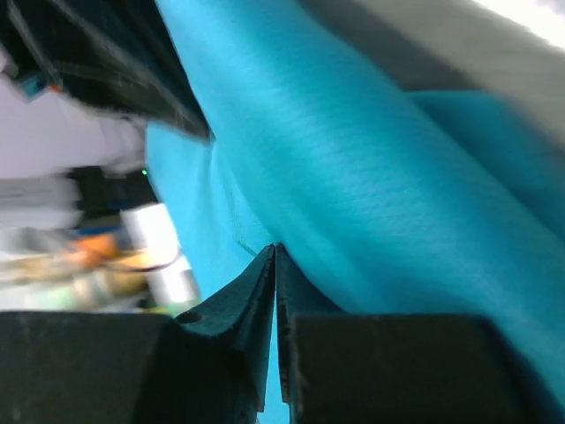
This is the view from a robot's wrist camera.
How far does the camera sit from pixel (x=293, y=18)? -> 10.4cm.
depth from camera for pixel (x=473, y=110) -> 8.8cm.
How far back from the lens is pixel (x=364, y=132)? -> 8.4cm.
Order pixel (x=265, y=28) and pixel (x=108, y=403) by distance to the camera: which is closest? -> Pixel (x=108, y=403).
How far is pixel (x=473, y=110) away from pixel (x=293, y=18)? -> 5.9cm.
Judging from the image, how far is pixel (x=108, y=403) from pixel (x=314, y=181)? -> 7.6cm.
